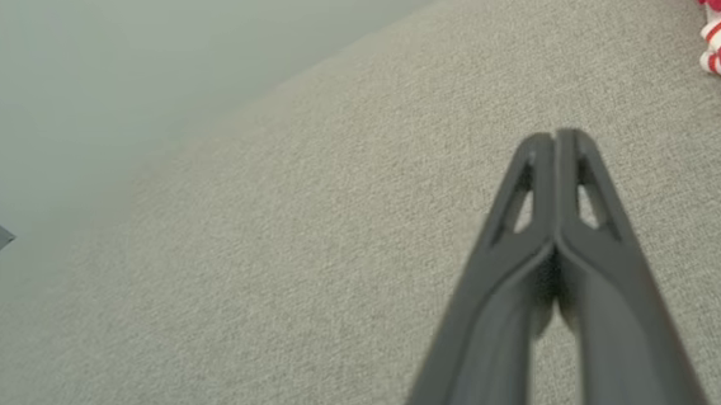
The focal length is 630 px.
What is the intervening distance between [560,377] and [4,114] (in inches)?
40.10

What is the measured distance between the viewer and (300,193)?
0.384m

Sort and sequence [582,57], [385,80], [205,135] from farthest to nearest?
1. [205,135]
2. [385,80]
3. [582,57]

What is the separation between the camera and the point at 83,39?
92.0 cm

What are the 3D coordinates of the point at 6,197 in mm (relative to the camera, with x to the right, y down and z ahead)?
(-541, -17, 1157)

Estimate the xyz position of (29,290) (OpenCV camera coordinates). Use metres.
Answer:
(-0.248, 0.063, 0.577)

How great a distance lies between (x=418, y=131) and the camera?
345mm

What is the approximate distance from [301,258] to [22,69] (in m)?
0.789

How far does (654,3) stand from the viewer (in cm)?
28.7

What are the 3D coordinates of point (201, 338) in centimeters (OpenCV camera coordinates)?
(-7.5, 6.6, 35.7)

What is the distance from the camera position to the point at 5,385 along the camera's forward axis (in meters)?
0.479

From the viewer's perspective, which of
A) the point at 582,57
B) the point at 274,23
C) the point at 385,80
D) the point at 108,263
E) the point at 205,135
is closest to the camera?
the point at 582,57

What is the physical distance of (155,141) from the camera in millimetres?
1022

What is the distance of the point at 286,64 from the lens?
2.924ft

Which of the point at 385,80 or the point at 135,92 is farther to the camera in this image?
the point at 135,92

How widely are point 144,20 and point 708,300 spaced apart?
842mm

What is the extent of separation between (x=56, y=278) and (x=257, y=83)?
435 millimetres

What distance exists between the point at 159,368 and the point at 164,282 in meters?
0.068

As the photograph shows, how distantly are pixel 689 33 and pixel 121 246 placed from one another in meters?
0.415

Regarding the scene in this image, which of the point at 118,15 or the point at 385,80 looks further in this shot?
the point at 118,15

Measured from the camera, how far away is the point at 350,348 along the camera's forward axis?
0.281m

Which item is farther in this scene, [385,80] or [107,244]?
[107,244]

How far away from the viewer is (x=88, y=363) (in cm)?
42.0
